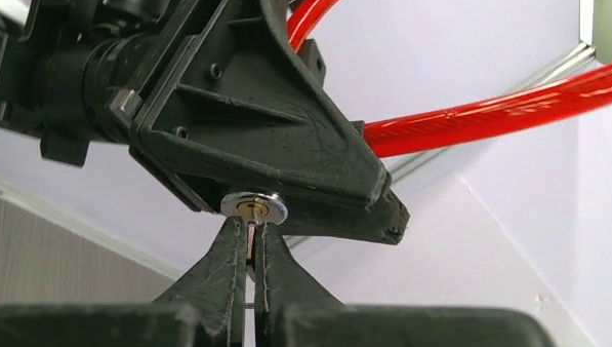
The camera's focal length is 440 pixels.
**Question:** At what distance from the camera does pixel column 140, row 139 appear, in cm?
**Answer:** ~15.0 cm

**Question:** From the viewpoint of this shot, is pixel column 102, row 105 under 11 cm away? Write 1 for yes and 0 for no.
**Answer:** 0

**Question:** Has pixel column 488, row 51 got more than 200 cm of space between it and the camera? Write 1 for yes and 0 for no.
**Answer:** 0

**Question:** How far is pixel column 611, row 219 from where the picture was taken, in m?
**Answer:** ~0.803 m

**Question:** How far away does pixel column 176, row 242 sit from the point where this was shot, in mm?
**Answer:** ~934 mm

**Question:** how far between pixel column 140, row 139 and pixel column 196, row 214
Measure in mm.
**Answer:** ~769 mm

